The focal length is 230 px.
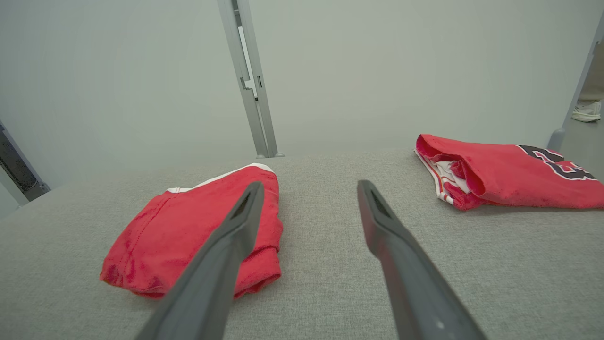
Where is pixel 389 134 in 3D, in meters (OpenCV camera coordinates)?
(0.287, -0.114, 0.756)

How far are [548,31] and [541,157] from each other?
0.537 meters

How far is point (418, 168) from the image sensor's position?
1.228 feet

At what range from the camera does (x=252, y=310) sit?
0.676 feet

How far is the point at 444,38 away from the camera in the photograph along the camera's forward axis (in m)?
0.617

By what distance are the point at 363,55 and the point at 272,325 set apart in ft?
2.212

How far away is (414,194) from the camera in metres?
0.313

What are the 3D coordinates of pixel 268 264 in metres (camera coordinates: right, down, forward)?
(-0.029, 0.086, 0.210)

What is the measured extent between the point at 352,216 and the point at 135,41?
0.812m

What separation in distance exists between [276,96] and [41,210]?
60.6cm

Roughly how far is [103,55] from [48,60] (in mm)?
206

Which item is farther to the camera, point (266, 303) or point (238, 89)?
point (238, 89)

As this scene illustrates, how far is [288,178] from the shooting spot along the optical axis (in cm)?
39.2

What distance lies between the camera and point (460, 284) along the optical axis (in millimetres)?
200

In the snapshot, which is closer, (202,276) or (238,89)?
(202,276)

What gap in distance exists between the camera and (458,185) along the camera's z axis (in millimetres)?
298

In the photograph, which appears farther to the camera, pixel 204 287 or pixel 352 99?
pixel 352 99

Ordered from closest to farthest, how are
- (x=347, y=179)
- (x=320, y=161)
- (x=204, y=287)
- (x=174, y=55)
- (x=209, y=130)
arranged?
1. (x=204, y=287)
2. (x=347, y=179)
3. (x=320, y=161)
4. (x=174, y=55)
5. (x=209, y=130)

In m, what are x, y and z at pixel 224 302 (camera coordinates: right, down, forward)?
(-0.022, 0.039, 0.068)

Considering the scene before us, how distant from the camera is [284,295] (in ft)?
0.699

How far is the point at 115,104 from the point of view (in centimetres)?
77.2

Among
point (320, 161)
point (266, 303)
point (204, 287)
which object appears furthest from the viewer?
point (320, 161)

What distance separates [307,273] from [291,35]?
24.80 inches
